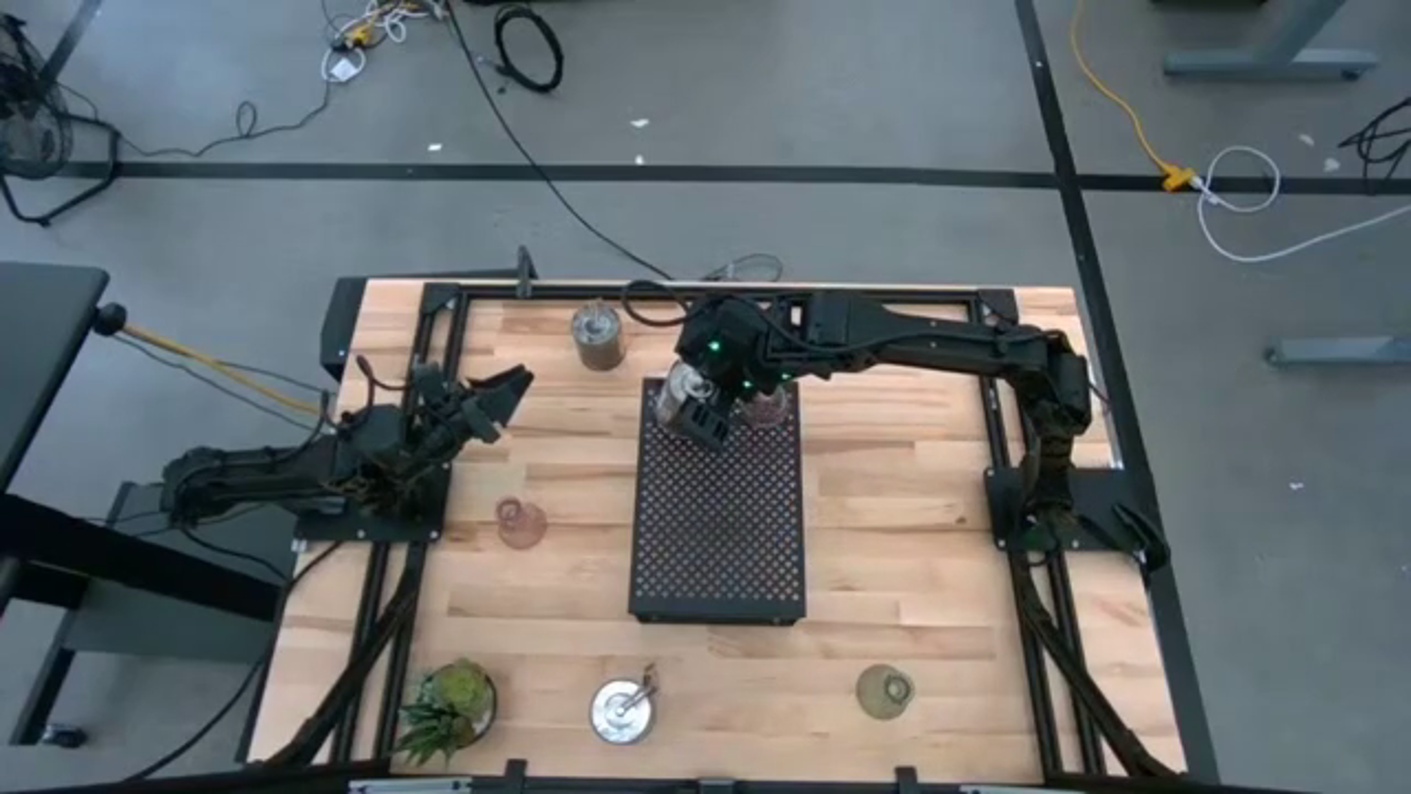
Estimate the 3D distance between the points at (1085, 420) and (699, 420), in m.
0.387
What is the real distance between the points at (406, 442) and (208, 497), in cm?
29.5
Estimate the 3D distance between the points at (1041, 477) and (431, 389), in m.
0.763
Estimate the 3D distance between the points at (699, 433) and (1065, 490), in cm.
48.1
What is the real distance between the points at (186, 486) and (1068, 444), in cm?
104.1
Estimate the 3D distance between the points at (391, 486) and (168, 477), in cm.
29.1
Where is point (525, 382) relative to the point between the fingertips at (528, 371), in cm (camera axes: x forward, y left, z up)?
-3.4, -0.6, -1.5
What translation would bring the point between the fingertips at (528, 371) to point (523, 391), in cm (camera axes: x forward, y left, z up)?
-3.6, -0.3, -2.6
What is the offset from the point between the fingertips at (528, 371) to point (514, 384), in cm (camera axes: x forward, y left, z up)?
-4.3, 0.6, -1.8
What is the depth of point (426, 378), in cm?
85.3
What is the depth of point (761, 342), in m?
0.684
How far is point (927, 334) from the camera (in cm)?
65.7
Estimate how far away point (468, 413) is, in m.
0.814
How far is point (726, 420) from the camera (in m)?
0.779
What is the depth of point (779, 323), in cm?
67.8
